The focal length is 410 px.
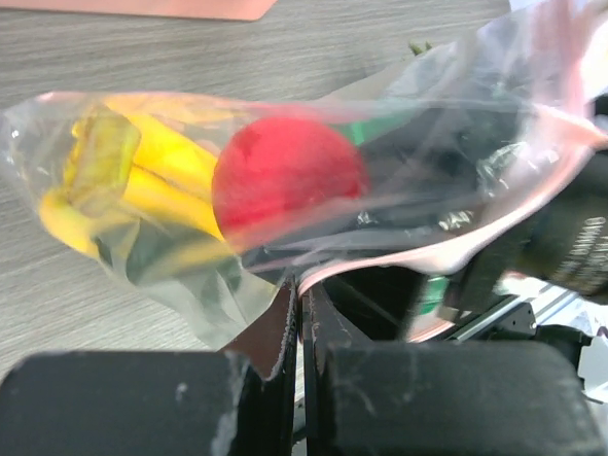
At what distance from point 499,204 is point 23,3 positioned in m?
0.401

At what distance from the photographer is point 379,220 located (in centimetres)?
13.1

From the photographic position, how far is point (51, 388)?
0.105 feet

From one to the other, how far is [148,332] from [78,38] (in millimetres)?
271

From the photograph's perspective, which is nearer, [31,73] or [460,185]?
[460,185]

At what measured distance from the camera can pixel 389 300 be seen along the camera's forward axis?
0.478 feet

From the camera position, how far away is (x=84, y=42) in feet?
1.194

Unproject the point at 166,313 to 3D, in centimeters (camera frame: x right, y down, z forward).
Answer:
(-12.9, 8.0, 37.9)

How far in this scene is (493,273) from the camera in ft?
0.469

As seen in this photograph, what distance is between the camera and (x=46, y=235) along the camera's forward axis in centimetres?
34.0

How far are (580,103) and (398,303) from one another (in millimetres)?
82

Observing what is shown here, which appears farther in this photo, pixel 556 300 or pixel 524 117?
pixel 556 300

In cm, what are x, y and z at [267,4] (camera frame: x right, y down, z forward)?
(-3.6, -22.5, 40.8)

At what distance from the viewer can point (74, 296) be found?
34.6cm

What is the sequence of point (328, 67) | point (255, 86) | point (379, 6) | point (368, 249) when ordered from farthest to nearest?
1. point (379, 6)
2. point (328, 67)
3. point (255, 86)
4. point (368, 249)

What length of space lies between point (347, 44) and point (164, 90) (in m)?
0.234

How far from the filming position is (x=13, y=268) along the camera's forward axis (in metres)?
0.328
